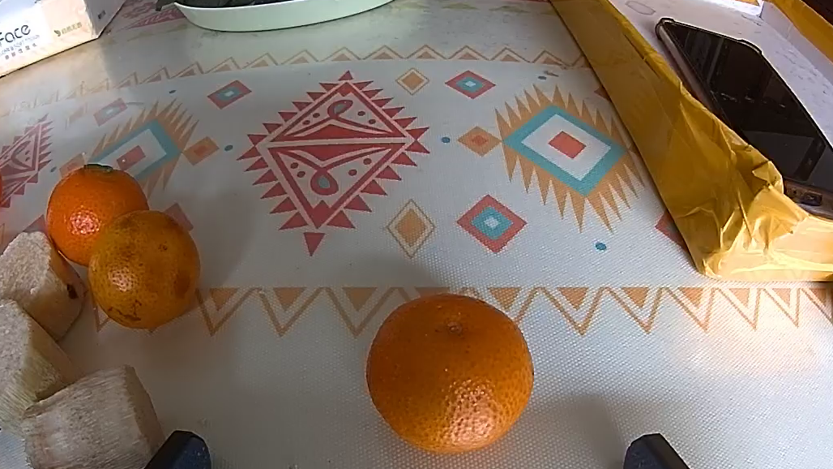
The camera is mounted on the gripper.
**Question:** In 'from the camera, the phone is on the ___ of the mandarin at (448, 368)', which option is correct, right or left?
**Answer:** right

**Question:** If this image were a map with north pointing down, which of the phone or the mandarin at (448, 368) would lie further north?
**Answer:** the mandarin

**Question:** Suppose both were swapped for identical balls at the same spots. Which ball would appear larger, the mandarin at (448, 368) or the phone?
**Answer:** the mandarin

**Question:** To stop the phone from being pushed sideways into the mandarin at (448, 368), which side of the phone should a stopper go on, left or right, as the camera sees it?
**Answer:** left

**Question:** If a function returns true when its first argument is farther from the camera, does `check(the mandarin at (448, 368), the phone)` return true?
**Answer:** no

